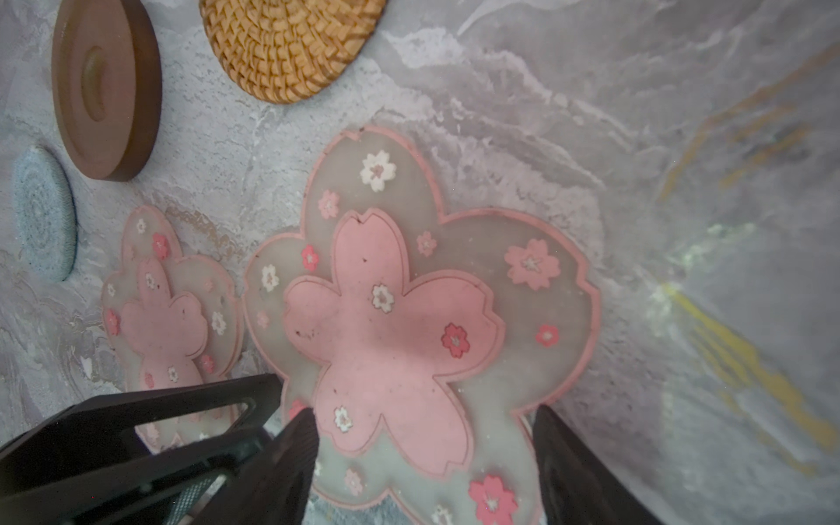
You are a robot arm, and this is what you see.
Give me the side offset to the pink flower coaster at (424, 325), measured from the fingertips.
Right by 2 mm.
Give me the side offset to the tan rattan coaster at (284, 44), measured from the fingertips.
Left by 54 mm.
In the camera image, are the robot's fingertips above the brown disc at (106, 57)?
No.
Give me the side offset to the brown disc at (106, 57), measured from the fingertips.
Left by 183 mm.
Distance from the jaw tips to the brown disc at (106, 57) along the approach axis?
Around 145 mm.
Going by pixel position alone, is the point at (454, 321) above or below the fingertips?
Above.
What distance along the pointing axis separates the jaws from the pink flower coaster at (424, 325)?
Around 26 mm.
